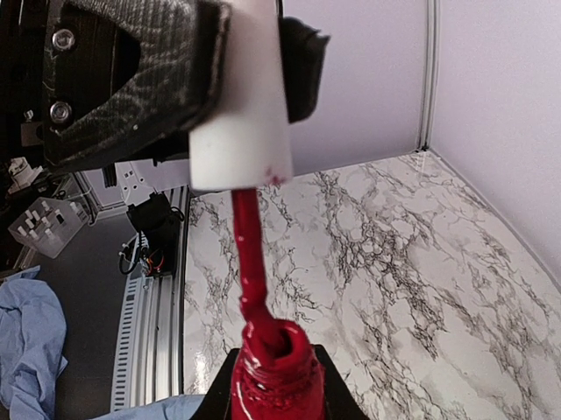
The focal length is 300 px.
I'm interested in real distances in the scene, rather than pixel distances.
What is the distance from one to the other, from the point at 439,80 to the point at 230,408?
2.985ft

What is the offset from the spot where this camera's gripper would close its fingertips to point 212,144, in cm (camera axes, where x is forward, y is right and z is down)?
(-5.2, -1.0, -6.1)

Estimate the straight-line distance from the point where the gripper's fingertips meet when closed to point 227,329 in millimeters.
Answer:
417

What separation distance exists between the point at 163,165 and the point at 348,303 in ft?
1.97

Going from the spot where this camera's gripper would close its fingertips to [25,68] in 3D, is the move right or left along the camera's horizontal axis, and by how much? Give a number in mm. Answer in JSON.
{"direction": "left", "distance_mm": 79}

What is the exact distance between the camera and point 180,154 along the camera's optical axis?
11.7 centimetres

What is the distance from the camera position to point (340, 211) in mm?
664

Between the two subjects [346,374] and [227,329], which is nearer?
[346,374]

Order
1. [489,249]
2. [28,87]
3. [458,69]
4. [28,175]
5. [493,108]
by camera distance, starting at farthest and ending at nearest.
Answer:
[28,175] > [458,69] > [493,108] > [489,249] > [28,87]

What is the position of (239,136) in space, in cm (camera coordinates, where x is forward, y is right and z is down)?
(4.0, -0.5, -1.0)

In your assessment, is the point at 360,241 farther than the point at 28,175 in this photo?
No

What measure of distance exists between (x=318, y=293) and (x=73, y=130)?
49.1cm

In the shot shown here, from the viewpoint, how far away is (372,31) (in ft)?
2.16

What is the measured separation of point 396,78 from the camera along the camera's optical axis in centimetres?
74.7

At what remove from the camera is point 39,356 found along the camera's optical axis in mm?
380

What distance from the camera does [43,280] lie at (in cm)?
60.5

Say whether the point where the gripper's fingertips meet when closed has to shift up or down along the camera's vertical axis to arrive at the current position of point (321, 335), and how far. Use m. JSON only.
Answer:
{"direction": "down", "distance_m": 0.150}

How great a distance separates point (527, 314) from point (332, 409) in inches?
21.89

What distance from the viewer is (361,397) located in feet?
1.17

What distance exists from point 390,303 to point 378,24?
0.66 m

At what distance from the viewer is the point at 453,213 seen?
604 millimetres

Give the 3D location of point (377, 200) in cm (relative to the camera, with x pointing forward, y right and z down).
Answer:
(67.6, 24.2, -1.5)

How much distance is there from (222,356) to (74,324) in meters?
0.34

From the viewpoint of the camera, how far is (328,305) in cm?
48.5

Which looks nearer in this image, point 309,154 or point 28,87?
point 28,87

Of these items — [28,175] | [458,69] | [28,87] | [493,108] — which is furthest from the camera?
[28,175]

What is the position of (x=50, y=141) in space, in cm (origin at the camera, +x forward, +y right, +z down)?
(7.2, -6.7, -2.0)
